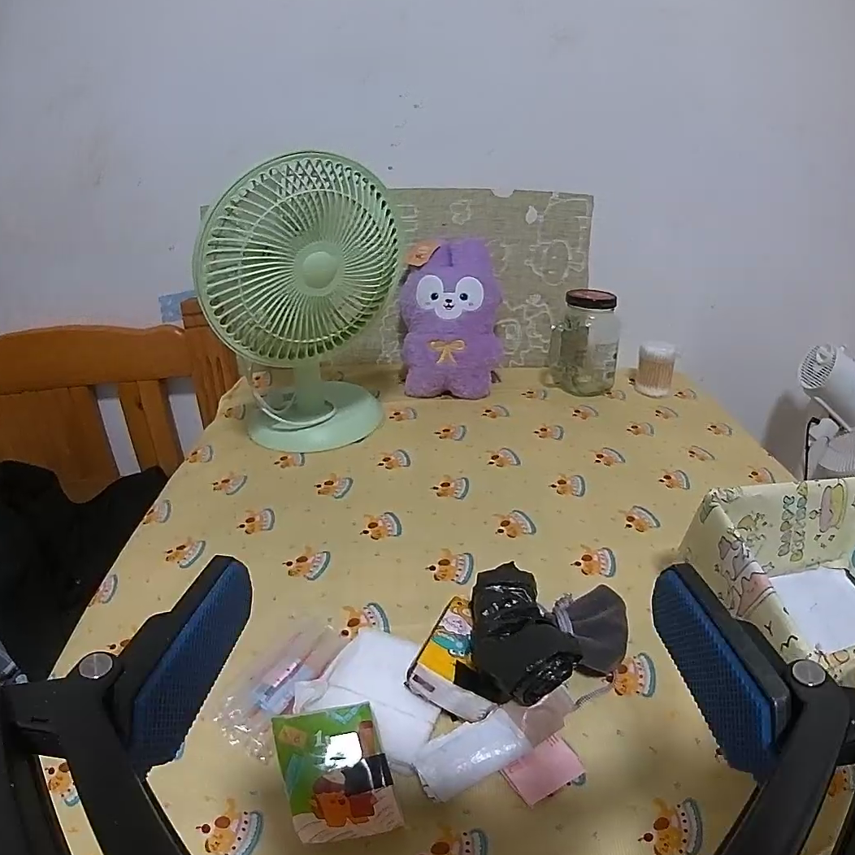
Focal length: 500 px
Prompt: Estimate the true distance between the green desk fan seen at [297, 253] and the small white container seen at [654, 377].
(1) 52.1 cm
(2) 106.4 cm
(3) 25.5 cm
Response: (1)

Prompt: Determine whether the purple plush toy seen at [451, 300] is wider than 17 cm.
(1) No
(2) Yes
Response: (1)

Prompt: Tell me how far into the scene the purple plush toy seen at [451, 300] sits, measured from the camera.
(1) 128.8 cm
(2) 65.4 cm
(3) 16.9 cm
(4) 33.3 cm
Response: (2)

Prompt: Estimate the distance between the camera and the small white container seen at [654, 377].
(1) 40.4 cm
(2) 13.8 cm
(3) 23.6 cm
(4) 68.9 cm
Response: (4)

